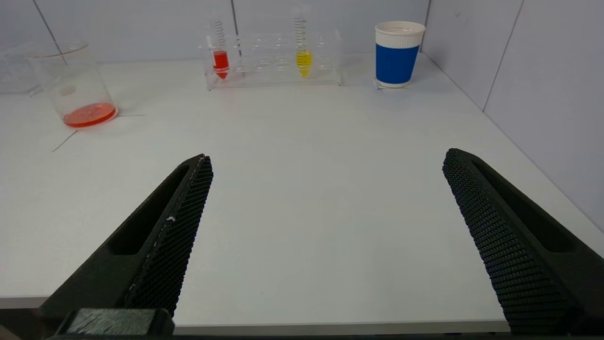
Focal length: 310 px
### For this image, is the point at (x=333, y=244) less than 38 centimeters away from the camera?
Yes.

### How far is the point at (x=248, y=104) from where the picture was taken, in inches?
Around 19.4 inches.

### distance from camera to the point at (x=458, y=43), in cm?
Around 51.5 centimeters.

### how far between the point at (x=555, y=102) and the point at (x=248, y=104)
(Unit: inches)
Around 15.5 inches.

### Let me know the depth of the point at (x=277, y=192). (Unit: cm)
Around 32.6 centimeters.

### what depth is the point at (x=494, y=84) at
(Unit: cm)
Around 41.7 centimeters.

